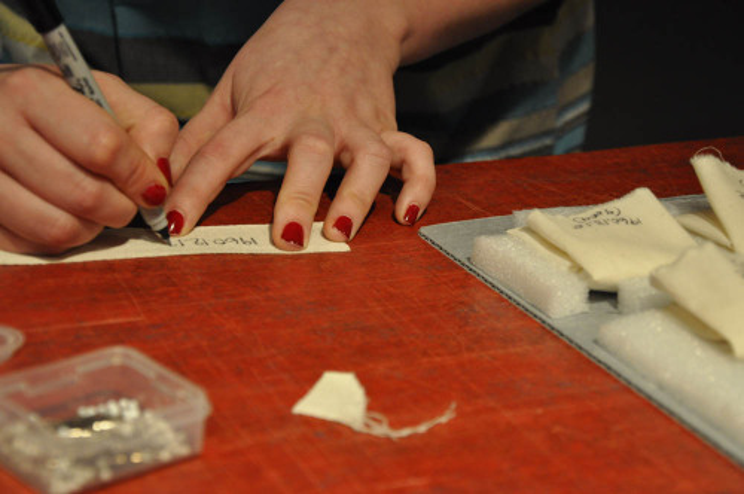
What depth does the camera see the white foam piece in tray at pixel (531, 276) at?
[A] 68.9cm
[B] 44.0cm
B
